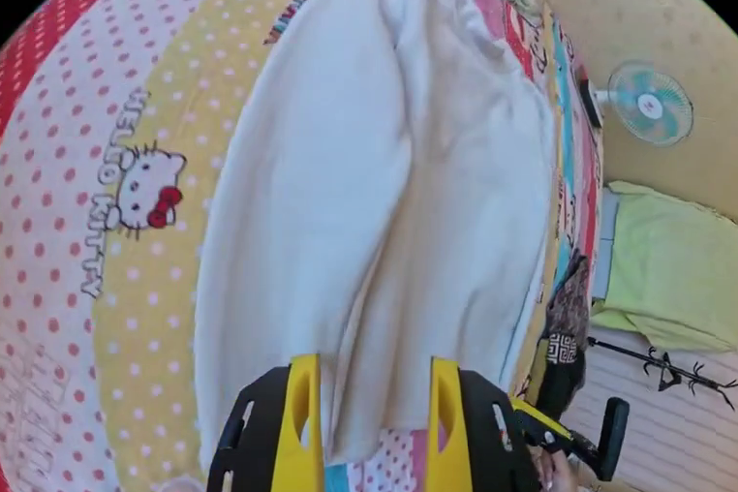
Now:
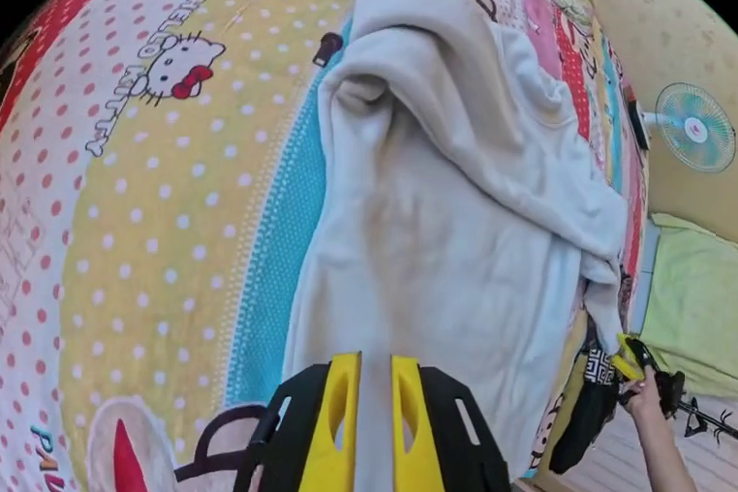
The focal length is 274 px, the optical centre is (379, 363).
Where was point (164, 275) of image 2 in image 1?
[190, 387]
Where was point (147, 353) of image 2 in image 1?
[188, 444]
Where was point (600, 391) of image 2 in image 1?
[565, 369]
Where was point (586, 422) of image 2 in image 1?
[553, 399]
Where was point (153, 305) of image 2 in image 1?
[186, 410]
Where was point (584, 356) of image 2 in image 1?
[545, 341]
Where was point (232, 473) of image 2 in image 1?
out of view
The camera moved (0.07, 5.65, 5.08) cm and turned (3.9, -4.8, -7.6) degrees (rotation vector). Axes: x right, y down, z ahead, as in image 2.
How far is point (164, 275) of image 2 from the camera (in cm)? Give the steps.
Same point in image 1: (190, 387)
Lens distortion: too large to triangulate
Estimated depth ≈ 11.2 cm
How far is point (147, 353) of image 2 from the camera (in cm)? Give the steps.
Same point in image 1: (188, 444)
Lens distortion: too large to triangulate
Estimated depth ≈ 11.9 cm
